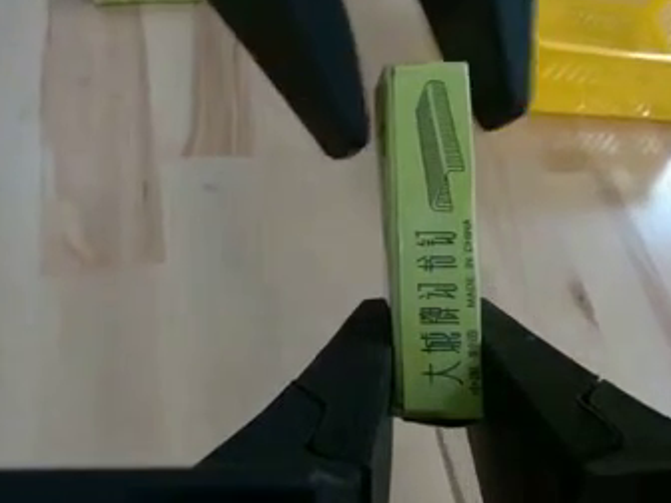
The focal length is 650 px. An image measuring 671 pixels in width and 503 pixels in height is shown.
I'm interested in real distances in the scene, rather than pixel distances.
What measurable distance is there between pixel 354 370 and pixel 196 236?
188 mm

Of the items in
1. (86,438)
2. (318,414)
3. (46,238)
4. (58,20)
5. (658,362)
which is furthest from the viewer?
(58,20)

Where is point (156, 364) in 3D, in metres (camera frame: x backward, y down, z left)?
(-0.230, 0.039, 0.061)

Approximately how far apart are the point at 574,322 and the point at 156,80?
0.21 metres

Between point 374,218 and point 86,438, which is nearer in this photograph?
point 86,438

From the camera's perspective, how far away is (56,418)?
0.21 m

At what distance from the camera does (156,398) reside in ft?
0.74

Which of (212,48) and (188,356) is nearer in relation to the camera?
(188,356)

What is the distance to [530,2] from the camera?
10.4 centimetres

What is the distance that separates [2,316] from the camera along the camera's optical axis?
0.23m

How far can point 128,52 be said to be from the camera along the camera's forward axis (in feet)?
0.96

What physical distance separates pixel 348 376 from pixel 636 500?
35 mm

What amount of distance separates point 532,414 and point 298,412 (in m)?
0.03

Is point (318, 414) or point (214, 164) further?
point (214, 164)

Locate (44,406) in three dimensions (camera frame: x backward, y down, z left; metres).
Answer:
(-0.216, 0.049, 0.093)

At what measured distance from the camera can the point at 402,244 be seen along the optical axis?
0.09 metres

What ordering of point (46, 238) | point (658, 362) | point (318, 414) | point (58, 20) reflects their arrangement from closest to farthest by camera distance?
point (318, 414), point (46, 238), point (658, 362), point (58, 20)

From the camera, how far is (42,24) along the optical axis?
0.956 feet

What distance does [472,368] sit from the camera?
0.291 feet

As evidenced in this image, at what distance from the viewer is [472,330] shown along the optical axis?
0.09 meters

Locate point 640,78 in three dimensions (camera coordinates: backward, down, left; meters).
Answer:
(-0.301, -0.083, -0.147)

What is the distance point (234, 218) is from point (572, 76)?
0.557 ft

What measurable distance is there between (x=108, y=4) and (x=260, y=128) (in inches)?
3.80
